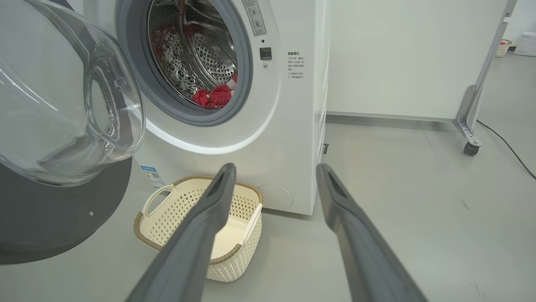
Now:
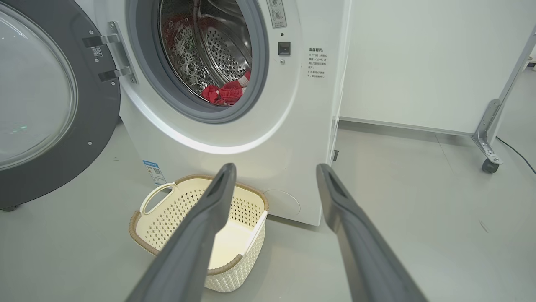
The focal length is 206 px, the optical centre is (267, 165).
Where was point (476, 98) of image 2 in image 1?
[455, 85]
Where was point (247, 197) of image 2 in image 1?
[243, 193]
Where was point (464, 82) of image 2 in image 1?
[442, 71]
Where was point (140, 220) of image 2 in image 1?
[143, 221]
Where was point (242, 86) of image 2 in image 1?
[230, 89]
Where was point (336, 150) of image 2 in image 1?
[325, 143]
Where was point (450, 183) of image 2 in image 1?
[434, 168]
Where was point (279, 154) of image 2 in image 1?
[269, 150]
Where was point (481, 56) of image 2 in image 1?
[456, 45]
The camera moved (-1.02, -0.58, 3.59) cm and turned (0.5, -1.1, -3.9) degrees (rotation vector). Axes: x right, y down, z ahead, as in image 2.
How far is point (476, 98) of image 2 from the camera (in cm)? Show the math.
In image 1: (455, 85)
Lens distortion: too large to triangulate
Depth by eye ~ 77.0 cm
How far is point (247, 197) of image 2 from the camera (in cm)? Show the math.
In image 1: (243, 193)
Lens distortion: small
With the camera's turn undone = (243, 193) rotated by (-0.5, 1.1, 3.9) degrees = (245, 193)
Shift in y = 193 - 197 = -4 px, too small to triangulate
Depth by eye ~ 56.1 cm
